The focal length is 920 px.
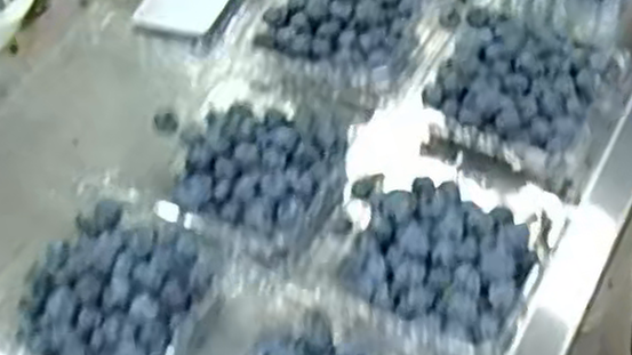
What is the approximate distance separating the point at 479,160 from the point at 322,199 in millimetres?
116

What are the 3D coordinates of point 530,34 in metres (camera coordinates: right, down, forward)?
(0.143, -0.095, 0.603)

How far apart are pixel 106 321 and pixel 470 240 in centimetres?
20.4

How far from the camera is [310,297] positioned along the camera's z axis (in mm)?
515

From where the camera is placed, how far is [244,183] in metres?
0.554

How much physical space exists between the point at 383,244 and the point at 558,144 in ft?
0.436

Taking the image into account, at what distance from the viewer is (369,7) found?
62.7cm

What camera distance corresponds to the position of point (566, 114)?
0.575 metres

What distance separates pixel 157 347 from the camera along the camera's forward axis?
49.4 centimetres

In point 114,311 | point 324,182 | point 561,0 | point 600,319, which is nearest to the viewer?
point 114,311

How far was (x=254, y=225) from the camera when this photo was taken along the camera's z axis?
52.6 cm

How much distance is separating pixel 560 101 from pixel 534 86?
19 millimetres

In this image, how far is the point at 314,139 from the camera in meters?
0.562

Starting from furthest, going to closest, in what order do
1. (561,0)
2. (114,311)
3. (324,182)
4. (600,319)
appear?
(600,319) → (561,0) → (324,182) → (114,311)

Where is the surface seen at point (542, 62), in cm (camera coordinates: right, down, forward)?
(14.8, -7.5, 59.3)

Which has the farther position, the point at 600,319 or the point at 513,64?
the point at 600,319

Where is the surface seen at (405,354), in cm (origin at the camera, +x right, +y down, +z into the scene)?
(4.9, 9.7, 49.6)

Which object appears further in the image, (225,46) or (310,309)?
(225,46)

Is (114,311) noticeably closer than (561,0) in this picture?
Yes

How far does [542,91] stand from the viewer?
58.1cm

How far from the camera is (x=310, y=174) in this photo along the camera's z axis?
551 millimetres

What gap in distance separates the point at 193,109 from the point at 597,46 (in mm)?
268

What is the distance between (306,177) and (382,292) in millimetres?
90
